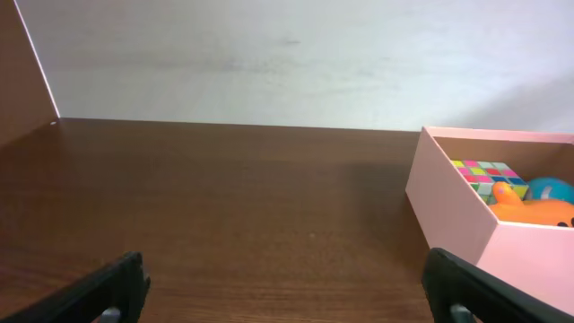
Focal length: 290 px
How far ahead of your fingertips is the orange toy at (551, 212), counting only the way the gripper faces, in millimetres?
Something like 168 millimetres.
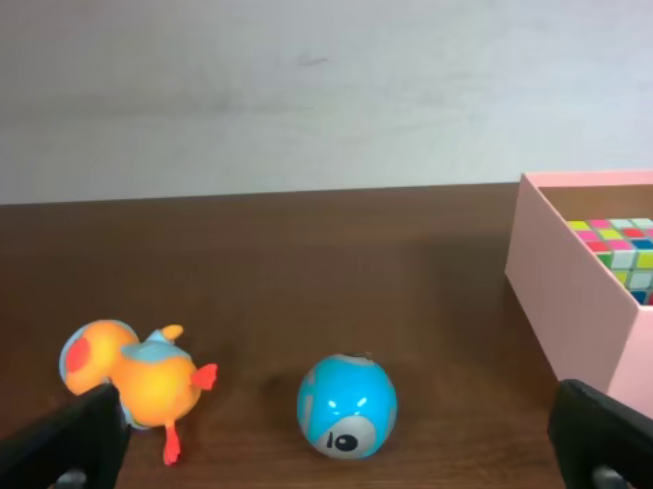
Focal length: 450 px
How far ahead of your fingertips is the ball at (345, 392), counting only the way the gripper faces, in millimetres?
Something like 114 millimetres.
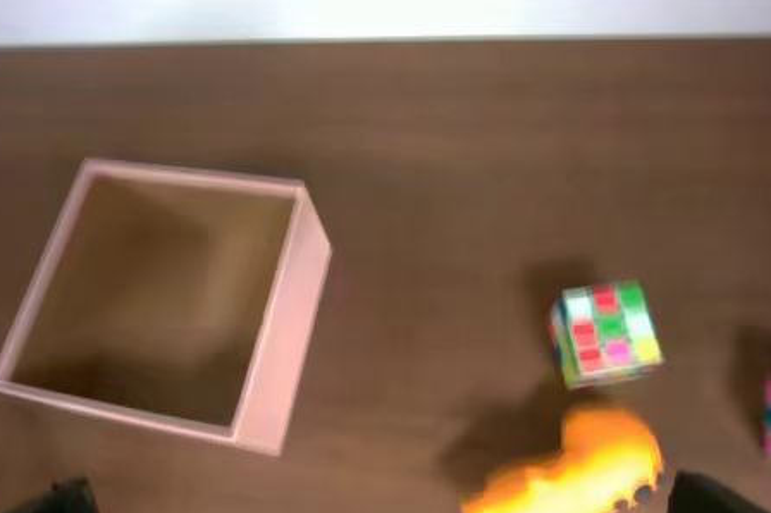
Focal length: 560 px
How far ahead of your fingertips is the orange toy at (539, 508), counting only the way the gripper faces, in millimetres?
Something like 201 millimetres.
